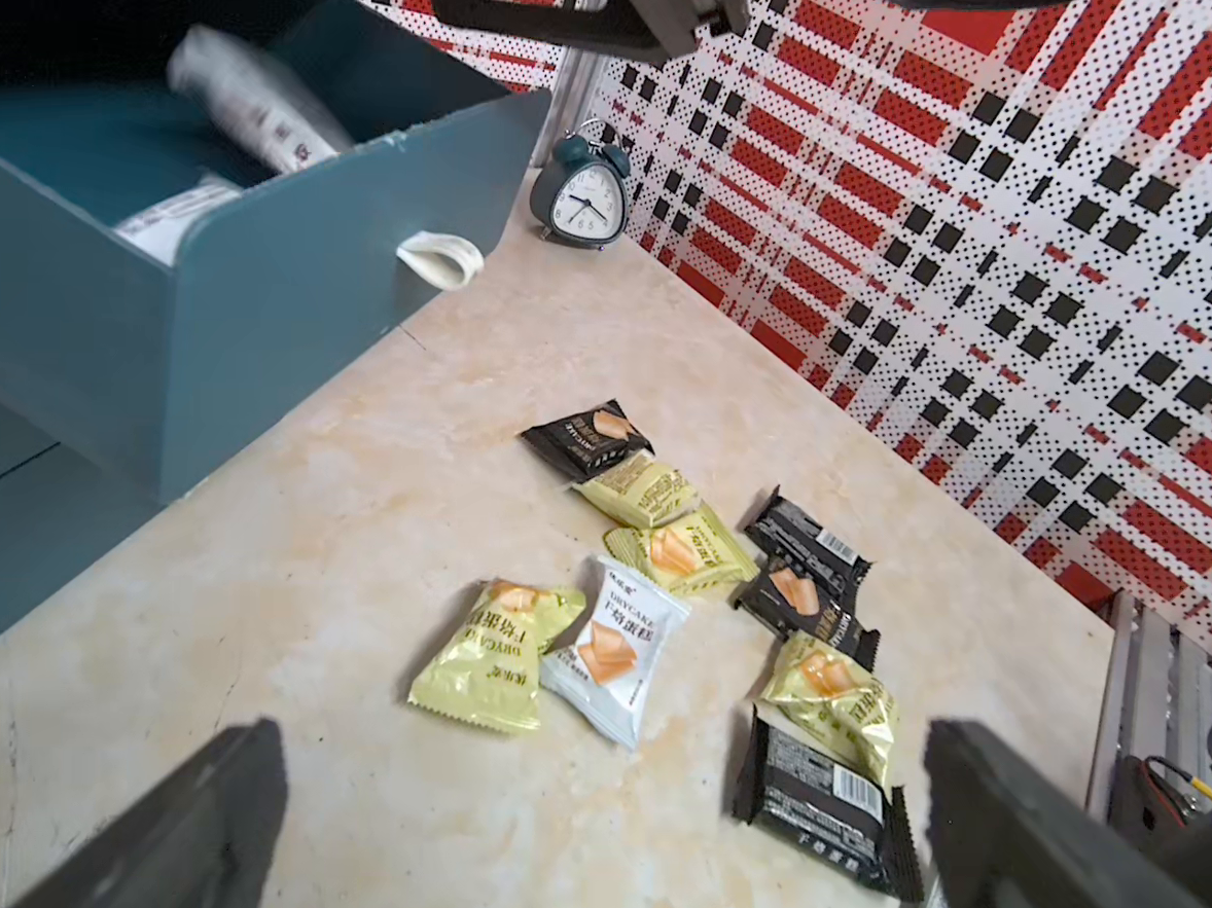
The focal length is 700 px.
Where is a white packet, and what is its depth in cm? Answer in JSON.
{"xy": [598, 672], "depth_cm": 32.2}
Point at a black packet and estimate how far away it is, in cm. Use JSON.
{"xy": [817, 804], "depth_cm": 31.9}
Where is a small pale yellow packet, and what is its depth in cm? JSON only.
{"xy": [474, 685], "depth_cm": 29.4}
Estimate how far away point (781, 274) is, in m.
0.746
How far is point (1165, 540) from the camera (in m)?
0.580
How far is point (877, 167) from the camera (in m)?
0.664
